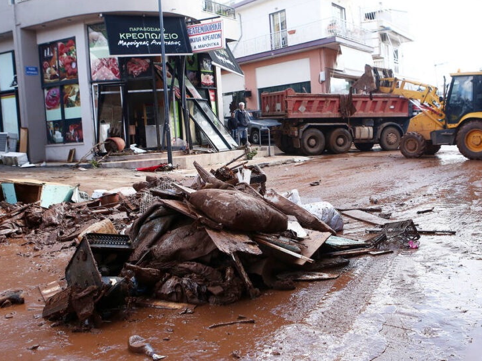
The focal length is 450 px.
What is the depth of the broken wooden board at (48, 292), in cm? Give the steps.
Endpoints: (40, 295), (60, 283)
Actual size ≈ 19.2 cm
Size in the image = √((60 − 40)² + (295 − 283)²) = 23 px
Distance = focal length × actual size ÷ size in the image = 450 × 19.2 ÷ 23 = 375.7 cm
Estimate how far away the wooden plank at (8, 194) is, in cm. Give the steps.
Endpoints: (7, 182), (11, 204)
Actual size ≈ 35.3 cm
Size in the image = √((11 − 7)² + (204 − 182)²) = 22 px
Distance = focal length × actual size ÷ size in the image = 450 × 35.3 ÷ 22 = 722.0 cm
